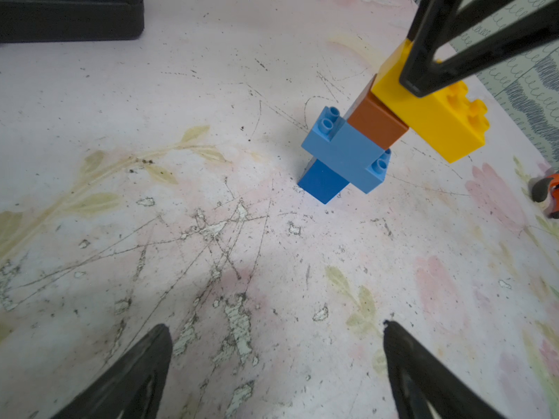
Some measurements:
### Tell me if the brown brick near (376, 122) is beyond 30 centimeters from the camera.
No

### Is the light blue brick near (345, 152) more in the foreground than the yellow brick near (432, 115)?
No

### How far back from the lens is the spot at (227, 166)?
Approximately 0.20 meters

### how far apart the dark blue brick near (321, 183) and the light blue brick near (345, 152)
Approximately 0.04 meters

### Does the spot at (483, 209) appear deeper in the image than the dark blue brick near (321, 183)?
Yes

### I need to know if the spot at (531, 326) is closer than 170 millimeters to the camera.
No

